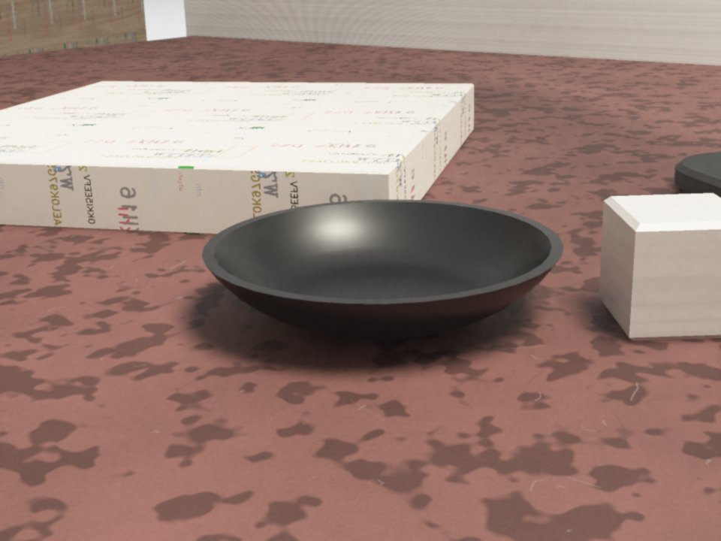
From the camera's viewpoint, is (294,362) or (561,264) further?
(561,264)

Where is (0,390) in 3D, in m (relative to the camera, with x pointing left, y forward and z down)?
(0.080, 0.224, 0.027)

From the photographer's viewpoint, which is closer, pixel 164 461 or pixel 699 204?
pixel 164 461

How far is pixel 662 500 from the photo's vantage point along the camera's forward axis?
0.567 feet

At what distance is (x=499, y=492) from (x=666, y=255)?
85mm

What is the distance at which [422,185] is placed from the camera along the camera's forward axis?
1.238 ft

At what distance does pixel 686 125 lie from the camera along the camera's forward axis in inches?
20.17

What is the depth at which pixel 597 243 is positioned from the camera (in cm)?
31.9

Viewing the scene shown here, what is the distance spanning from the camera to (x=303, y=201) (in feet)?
1.073

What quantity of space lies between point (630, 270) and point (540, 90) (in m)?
0.424

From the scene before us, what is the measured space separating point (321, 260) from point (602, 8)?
0.575 metres

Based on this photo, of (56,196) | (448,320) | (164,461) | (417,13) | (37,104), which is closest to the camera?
(164,461)

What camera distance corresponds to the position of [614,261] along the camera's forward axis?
250mm

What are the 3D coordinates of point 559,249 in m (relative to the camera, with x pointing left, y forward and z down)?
(-0.050, 0.252, -0.005)

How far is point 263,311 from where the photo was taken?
238mm

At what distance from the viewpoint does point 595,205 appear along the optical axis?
36.4 cm

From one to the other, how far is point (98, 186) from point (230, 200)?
48mm

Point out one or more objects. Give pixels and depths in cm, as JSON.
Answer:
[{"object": "bowl", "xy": [382, 265], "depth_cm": 28.9}]
